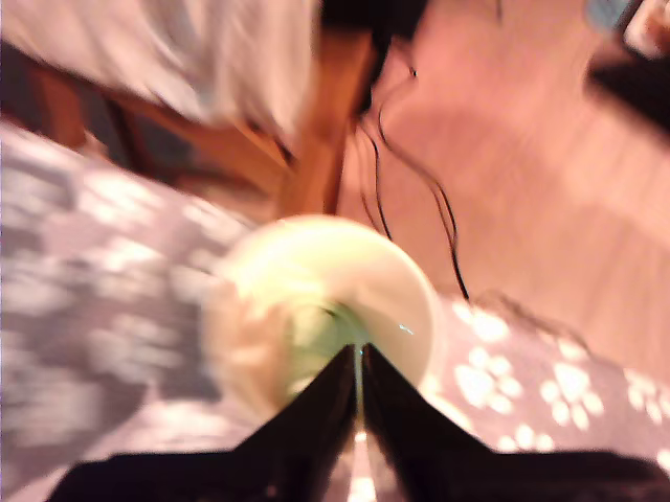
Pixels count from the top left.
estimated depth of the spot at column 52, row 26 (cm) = 39
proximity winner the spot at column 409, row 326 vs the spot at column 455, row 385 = spot at column 409, row 326
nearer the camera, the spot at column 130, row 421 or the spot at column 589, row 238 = spot at column 130, row 421
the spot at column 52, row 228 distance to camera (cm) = 25
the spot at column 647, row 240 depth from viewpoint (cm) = 125
